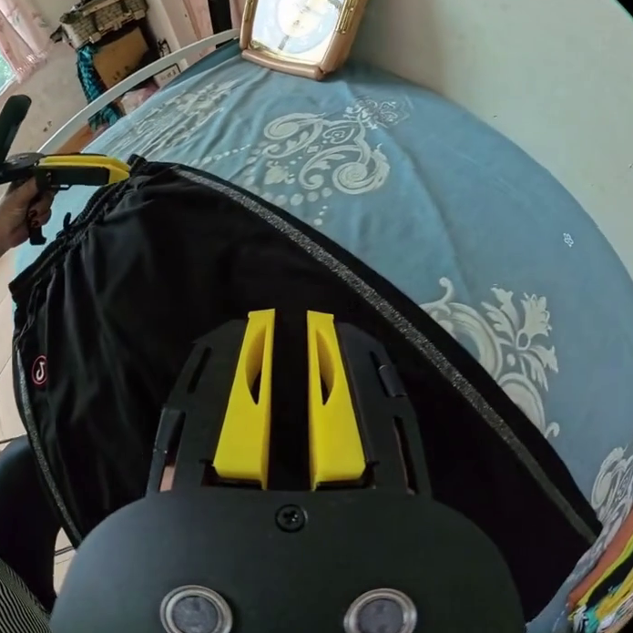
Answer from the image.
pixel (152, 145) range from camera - 36.1 centimeters
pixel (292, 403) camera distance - 21.0 centimeters
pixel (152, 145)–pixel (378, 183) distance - 42.2 centimeters
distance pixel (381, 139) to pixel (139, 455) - 49.4 centimeters
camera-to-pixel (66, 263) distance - 25.9 centimeters
